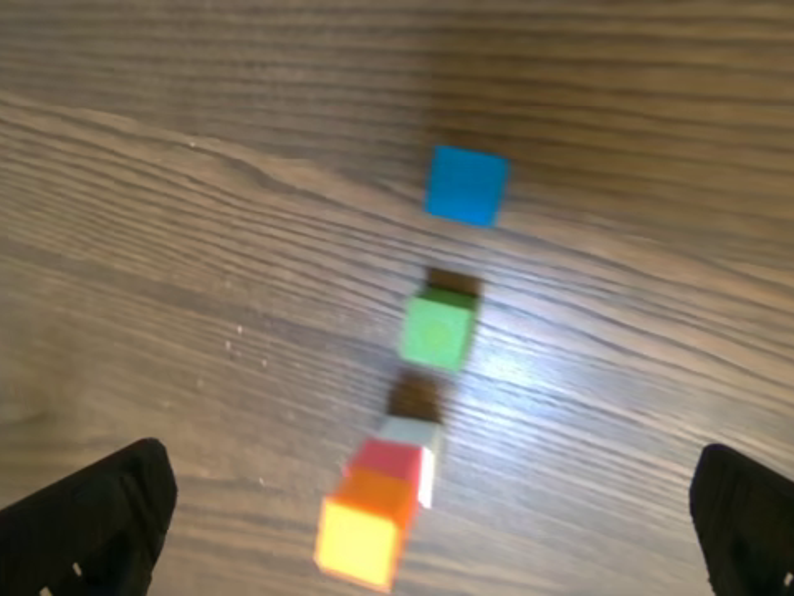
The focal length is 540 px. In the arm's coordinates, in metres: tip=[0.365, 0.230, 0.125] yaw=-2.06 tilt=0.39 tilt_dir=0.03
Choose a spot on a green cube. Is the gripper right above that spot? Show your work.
Green cube: at (440, 308)
Spot straight below the gripper: (498, 323)
Gap right in the image ≈ -0.021 m
Gap up in the image ≈ 0.010 m
Image right, in the arm's axes = (cos(yaw), sin(yaw)) = (cos(-2.06), sin(-2.06)) = (-0.470, -0.883)
Image up, in the arm's axes = (-sin(yaw), cos(yaw)) = (0.883, -0.470)
Move = gap right × image right + gap up × image up = -0.021 × (-0.470, -0.883) + 0.010 × (0.883, -0.470) = (0.019, 0.014) m
Target = tip + move = (0.365, 0.230) + (0.019, 0.014) = (0.384, 0.244) m
Length of the move = √(0.019² + 0.014²) = 0.024 m
Lined up (within 0.02 m)? 0.024 ≥ 0.02, so no
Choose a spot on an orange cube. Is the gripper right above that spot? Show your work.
Orange cube: at (371, 507)
Spot straight below the gripper: (498, 323)
Gap right in the image ≈ -0.035 m
Gap up in the image ≈ -0.054 m
Image right, in the arm's axes = (cos(yaw), sin(yaw)) = (cos(-2.06), sin(-2.06)) = (-0.470, -0.883)
Image up, in the arm's axes = (-sin(yaw), cos(yaw)) = (0.883, -0.470)
Move = gap right × image right + gap up × image up = -0.035 × (-0.470, -0.883) + (-0.054) × (0.883, -0.470) = (-0.031, 0.056) m
Target = tip + move = (0.365, 0.230) + (-0.031, 0.056) = (0.334, 0.286) m
Length of the move = √((-0.031)² + 0.056²) = 0.064 m
Lined up (within 0.02 m)? 0.064 ≥ 0.02, so no
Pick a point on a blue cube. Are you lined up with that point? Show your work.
Blue cube: at (470, 174)
Spot straight below the gripper: (498, 323)
Gap right in the image ≈ -0.011 m
Gap up in the image ≈ 0.062 m
Image right, in the arm's axes = (cos(yaw), sin(yaw)) = (cos(-2.06), sin(-2.06)) = (-0.470, -0.883)
Image up, in the arm's axes = (-sin(yaw), cos(yaw)) = (0.883, -0.470)
Move = gap right × image right + gap up × image up = -0.011 × (-0.470, -0.883) + 0.062 × (0.883, -0.470) = (0.060, -0.019) m
Target = tip + move = (0.365, 0.230) + (0.060, -0.019) = (0.425, 0.211) m
Length of the move = √(0.060² + (-0.019)²) = 0.063 m
Lined up (within 0.02 m)? 0.063 ≥ 0.02, so no
